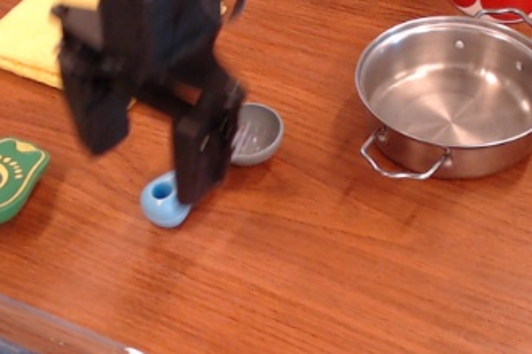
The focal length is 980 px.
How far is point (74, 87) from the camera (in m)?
0.421
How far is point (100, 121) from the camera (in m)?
0.440
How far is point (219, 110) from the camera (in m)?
0.390
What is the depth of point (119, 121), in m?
0.452
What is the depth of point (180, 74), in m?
0.385
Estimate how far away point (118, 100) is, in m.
0.444
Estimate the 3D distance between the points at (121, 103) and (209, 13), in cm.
7.1
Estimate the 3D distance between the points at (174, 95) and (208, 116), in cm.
2.4
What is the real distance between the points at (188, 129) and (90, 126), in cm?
6.7
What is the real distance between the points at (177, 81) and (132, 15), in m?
0.031
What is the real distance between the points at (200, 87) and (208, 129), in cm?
1.8
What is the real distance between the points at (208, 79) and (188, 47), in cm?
2.3
